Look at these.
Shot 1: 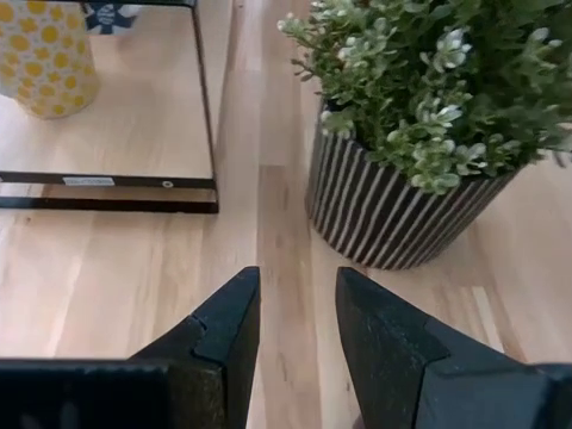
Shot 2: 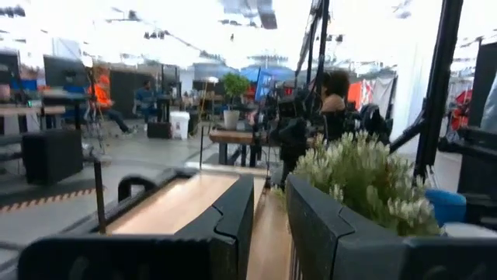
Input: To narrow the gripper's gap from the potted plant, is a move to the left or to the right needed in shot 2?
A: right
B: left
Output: A: right
